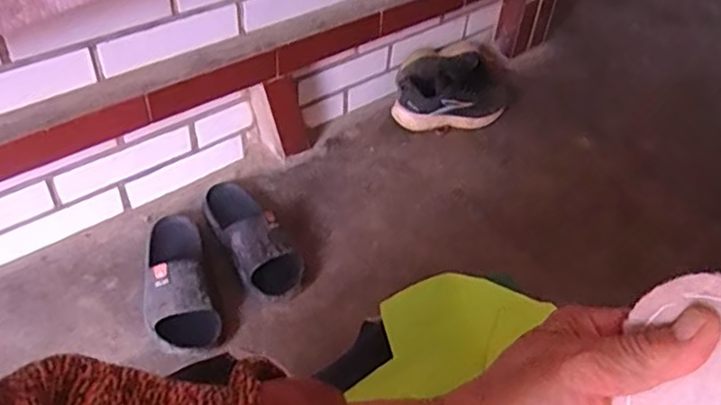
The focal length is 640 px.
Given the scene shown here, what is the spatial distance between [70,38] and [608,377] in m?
0.845

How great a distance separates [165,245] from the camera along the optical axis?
3.421 ft

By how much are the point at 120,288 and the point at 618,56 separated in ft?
4.150

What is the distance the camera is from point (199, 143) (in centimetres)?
114.4

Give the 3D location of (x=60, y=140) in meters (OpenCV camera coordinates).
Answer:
(-0.419, -0.086, 0.894)

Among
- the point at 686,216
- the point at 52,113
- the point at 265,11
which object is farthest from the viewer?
the point at 686,216

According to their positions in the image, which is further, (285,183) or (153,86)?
(285,183)

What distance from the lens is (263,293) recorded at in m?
1.002

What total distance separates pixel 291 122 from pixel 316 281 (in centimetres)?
34.4

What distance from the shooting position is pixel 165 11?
0.955 metres

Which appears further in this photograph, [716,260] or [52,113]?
[716,260]

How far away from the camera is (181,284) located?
0.945 meters

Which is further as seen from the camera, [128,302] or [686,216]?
[686,216]

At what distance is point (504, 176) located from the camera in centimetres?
128.4

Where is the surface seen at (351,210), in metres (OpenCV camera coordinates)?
(-0.016, 0.014, 1.179)

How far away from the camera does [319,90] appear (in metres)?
1.271

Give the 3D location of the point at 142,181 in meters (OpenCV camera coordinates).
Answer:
(-0.375, -0.036, 1.101)

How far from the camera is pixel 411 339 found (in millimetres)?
361

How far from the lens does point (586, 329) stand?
0.259m

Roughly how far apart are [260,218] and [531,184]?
559 millimetres

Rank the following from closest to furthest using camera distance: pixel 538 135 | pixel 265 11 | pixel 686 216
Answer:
pixel 265 11 < pixel 686 216 < pixel 538 135

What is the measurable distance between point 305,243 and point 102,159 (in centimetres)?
35.4

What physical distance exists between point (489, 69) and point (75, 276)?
935mm
